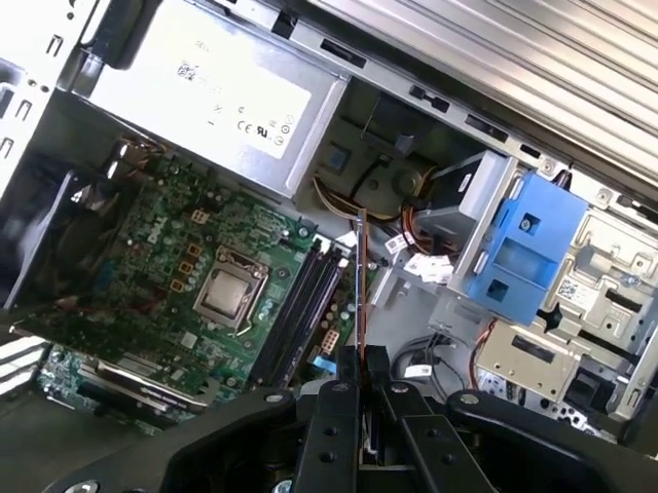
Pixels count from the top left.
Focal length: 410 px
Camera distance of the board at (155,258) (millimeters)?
The camera is 369 mm from the board at (155,258).
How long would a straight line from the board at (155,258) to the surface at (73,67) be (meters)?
I'd say 0.184 m.
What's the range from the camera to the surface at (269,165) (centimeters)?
Looks like 23.7 cm.
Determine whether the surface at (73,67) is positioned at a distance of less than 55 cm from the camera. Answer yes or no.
yes
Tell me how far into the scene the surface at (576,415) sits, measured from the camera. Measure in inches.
Approximately 11.1 in.
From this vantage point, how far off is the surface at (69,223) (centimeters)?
Maybe 25.9 cm.
